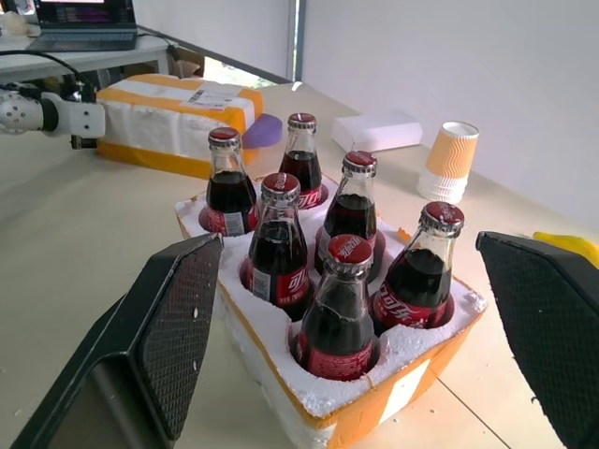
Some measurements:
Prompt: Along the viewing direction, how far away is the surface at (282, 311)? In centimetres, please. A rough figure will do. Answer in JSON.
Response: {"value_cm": 28}

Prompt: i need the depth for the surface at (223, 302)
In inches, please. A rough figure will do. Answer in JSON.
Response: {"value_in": 12}

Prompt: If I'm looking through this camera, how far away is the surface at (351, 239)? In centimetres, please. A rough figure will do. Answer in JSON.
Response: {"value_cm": 22}

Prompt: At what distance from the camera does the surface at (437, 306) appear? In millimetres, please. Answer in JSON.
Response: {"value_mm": 266}

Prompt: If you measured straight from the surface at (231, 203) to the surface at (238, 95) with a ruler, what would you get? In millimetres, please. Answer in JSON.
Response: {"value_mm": 359}

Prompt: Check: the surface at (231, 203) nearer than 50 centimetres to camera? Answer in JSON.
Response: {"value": true}

